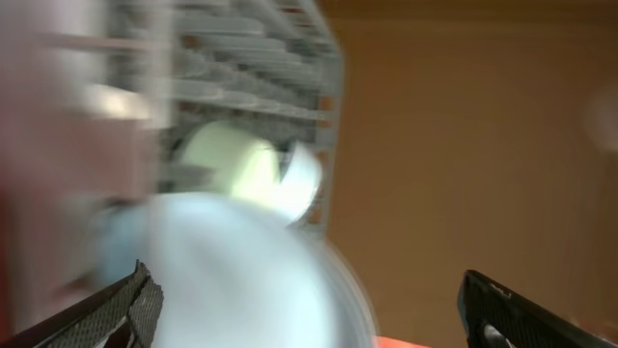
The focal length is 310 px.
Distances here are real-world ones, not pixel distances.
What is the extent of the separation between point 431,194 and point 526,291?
0.894 ft

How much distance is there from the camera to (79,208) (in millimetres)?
146

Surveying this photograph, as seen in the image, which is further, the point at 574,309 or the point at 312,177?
the point at 574,309

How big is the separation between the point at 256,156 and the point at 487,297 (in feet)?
0.67

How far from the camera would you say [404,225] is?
0.68 metres

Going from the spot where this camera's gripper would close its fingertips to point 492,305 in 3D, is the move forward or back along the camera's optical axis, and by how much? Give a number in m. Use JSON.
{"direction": "back", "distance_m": 0.018}

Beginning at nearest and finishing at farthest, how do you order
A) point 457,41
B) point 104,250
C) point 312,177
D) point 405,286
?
point 104,250 → point 312,177 → point 457,41 → point 405,286

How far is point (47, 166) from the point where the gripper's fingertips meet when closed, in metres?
0.14

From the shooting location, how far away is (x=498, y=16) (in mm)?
572

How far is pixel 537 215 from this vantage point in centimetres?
61.4

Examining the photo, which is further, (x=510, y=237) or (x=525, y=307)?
(x=510, y=237)

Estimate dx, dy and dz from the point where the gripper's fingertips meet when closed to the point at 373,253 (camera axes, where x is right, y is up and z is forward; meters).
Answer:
(0.142, -0.143, 0.610)

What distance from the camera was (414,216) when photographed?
672 mm

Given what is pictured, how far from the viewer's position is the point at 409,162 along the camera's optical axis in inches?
25.93

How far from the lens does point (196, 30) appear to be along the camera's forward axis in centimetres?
28.7

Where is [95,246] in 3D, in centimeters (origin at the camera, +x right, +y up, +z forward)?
(-10.3, -3.5, 14.9)

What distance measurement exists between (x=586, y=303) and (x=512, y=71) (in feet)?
1.55

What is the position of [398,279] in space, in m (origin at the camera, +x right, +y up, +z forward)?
(0.197, -0.235, 0.702)

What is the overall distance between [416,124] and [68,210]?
0.61 metres

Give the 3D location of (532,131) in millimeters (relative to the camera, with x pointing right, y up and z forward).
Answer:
(425, 82, 594)

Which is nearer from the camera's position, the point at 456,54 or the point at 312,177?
the point at 312,177

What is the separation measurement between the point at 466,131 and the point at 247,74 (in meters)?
0.46

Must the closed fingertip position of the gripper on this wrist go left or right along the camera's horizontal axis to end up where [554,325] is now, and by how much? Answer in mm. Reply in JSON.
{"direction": "right", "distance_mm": 49}

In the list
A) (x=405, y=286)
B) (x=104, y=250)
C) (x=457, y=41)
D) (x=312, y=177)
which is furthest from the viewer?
(x=405, y=286)

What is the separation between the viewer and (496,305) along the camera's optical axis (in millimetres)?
75

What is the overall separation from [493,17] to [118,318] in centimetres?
71.2

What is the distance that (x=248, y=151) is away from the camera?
0.25 meters
